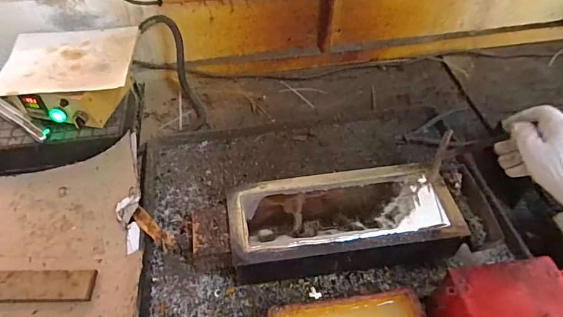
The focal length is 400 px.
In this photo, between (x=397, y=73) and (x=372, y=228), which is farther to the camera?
(x=397, y=73)

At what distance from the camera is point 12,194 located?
76.0cm

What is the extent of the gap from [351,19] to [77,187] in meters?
0.708

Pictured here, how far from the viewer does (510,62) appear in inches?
40.73

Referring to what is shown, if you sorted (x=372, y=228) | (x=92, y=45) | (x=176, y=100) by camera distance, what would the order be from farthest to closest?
1. (x=176, y=100)
2. (x=92, y=45)
3. (x=372, y=228)

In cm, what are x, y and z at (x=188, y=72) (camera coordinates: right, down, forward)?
(-22.9, -21.2, 97.7)

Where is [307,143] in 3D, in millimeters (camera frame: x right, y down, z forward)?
(50, -29, 812)

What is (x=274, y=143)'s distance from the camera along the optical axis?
2.670ft

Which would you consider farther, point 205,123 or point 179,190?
point 205,123

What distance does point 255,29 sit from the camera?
3.112 feet

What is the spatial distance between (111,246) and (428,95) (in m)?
0.744

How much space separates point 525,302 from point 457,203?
186mm

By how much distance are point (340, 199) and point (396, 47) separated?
0.573 metres

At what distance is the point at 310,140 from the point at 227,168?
0.177 metres

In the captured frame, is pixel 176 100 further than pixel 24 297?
Yes

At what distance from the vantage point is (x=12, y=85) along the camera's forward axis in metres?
0.734

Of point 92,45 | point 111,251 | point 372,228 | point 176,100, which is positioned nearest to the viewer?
point 372,228

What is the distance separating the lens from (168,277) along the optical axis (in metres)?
0.622

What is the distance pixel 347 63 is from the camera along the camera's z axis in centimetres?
103.3

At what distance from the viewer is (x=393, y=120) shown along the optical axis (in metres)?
0.881

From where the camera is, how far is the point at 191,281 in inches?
24.34

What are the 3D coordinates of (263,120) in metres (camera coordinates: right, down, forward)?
(-0.041, -0.084, 0.894)

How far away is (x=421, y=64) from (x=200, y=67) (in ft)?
1.776
